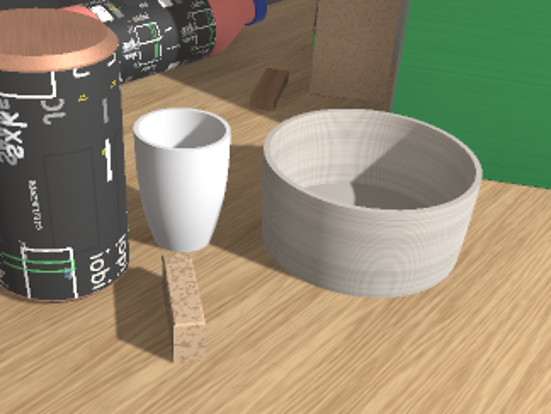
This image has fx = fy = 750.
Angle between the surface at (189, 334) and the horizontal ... 89 degrees
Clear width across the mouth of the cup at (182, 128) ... 4.4 centimetres
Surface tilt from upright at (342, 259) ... 3 degrees
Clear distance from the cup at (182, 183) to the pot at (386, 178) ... 1.8 centimetres
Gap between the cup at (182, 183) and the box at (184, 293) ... 2.5 centimetres
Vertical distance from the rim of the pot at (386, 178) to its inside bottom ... 4.8 centimetres
